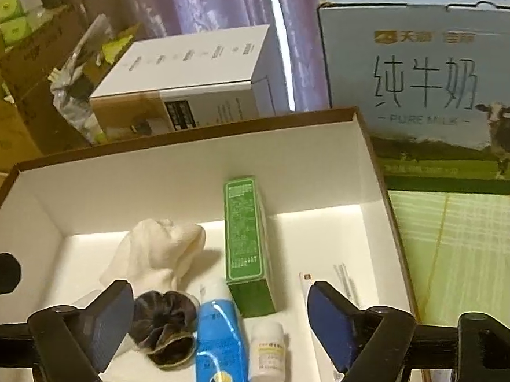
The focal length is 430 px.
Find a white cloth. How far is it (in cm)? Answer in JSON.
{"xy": [158, 258], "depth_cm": 37.2}
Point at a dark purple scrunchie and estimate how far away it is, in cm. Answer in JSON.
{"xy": [164, 324], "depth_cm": 33.3}
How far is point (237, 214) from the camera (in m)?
0.37
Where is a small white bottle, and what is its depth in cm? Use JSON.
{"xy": [268, 353], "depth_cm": 30.1}
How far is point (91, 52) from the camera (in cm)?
105.4
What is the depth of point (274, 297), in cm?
35.4
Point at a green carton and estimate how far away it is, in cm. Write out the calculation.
Pixel: (245, 243)
Endpoints: (225, 250), (266, 245)
Size in pixels = √((266 − 225)² + (250 − 245)²) = 41 px
True size ≈ 3.3 cm
Distance from the camera = focal length × true size ÷ size in pixels = 430 × 3.3 ÷ 41 = 34.6 cm
